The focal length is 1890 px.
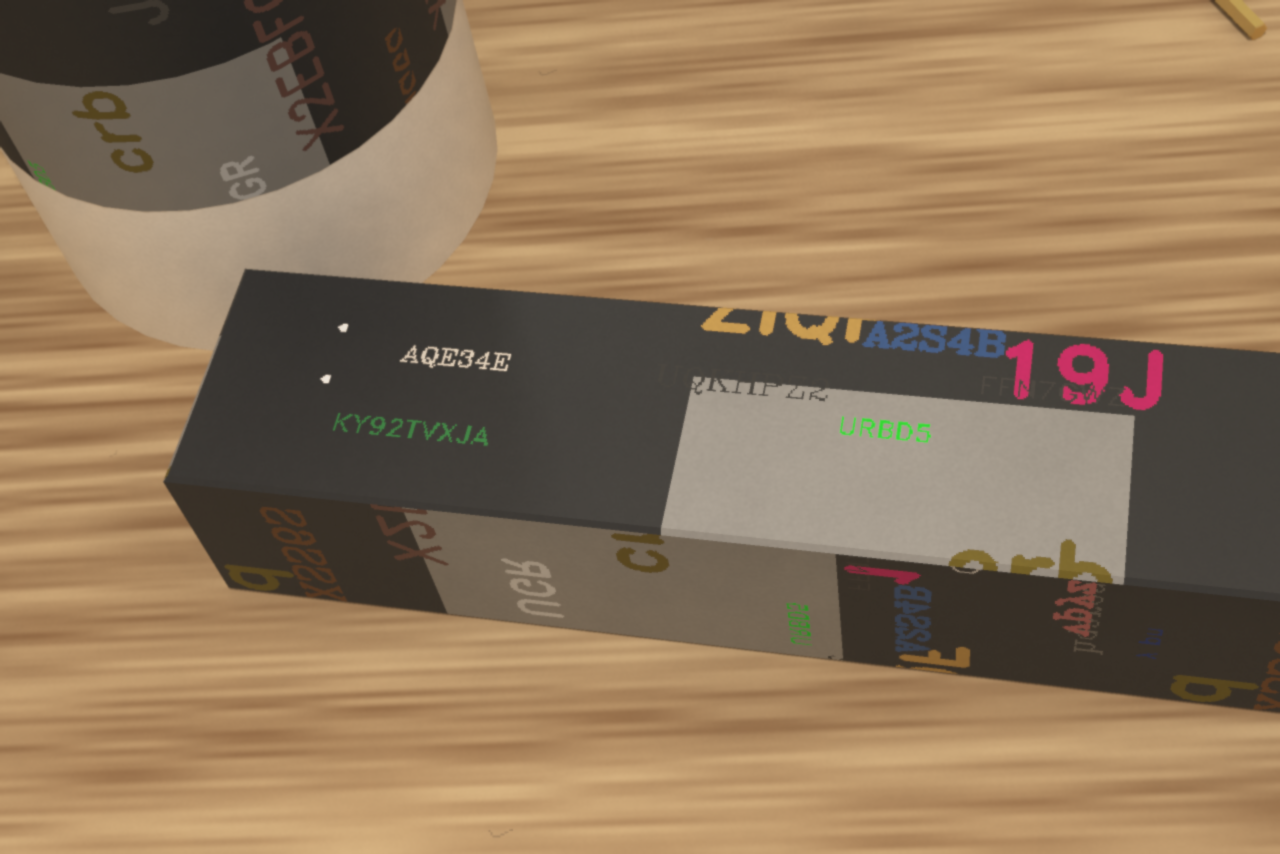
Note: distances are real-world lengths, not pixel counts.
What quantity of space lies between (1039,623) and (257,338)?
13.1 cm

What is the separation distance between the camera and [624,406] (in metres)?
0.289

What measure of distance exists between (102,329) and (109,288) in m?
0.014

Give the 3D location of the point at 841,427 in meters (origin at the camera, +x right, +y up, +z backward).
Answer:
(0.030, 0.000, -0.282)

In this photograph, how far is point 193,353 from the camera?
35.1cm

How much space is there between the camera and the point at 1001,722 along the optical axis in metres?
0.291

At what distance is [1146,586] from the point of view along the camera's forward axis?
0.262 meters

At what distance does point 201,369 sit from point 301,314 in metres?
0.050

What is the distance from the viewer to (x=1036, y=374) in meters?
0.283

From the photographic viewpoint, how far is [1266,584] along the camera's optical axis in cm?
25.9

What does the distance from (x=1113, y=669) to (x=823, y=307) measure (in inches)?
3.48

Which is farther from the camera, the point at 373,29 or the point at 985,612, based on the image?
the point at 373,29

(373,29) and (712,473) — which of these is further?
(373,29)

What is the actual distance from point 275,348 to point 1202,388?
5.66 inches

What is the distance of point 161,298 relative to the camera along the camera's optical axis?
1.113ft

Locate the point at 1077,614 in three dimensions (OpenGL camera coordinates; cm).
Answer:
(6.3, -2.7, -27.2)

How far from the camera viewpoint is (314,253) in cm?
33.1

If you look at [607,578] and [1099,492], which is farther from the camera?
[607,578]

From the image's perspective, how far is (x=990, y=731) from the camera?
290mm

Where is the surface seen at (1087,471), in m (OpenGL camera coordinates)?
(0.065, -0.006, -0.273)

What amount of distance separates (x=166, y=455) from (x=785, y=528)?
0.125m
